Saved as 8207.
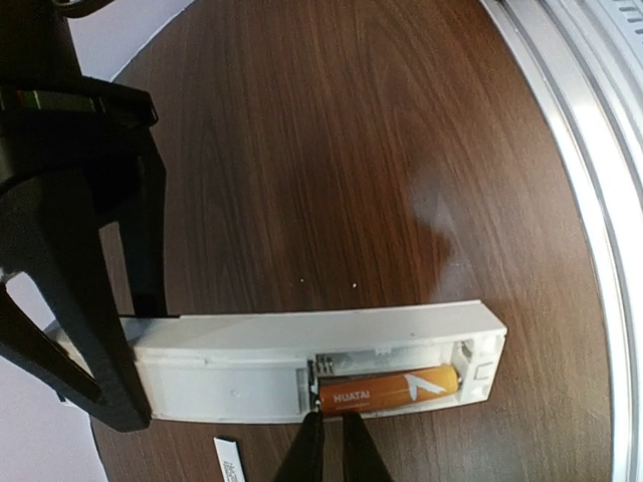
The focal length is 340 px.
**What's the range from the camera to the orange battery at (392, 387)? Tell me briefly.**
Roughly 92 mm from the viewpoint.

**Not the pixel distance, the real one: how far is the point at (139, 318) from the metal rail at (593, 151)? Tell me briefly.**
Looks like 246 mm.

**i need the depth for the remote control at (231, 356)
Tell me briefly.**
Estimated at 83 mm.

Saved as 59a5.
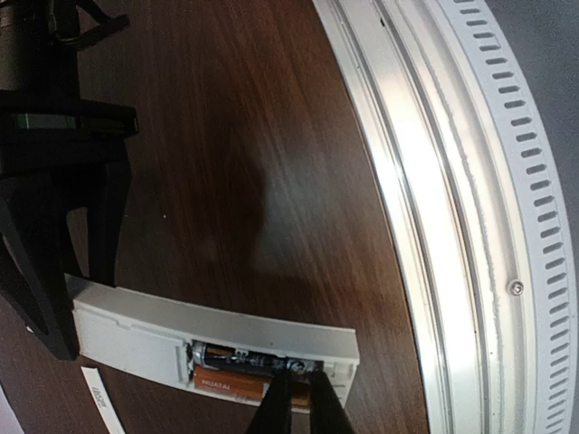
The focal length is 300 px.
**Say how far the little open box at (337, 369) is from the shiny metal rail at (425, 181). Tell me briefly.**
~131 mm

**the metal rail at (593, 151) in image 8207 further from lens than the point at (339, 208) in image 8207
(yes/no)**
No

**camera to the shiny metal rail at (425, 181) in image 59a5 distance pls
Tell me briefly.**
177 mm, roughly.

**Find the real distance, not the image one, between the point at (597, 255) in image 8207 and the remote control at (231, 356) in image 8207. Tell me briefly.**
Estimated: 199 mm.

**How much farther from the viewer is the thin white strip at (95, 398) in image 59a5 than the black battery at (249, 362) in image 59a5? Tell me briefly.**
Close to 156 mm.

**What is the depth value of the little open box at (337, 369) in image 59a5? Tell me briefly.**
Roughly 93 mm.

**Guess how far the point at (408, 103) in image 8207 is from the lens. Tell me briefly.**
219 mm or so.

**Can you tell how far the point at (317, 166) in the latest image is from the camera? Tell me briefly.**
Approximately 192 mm.

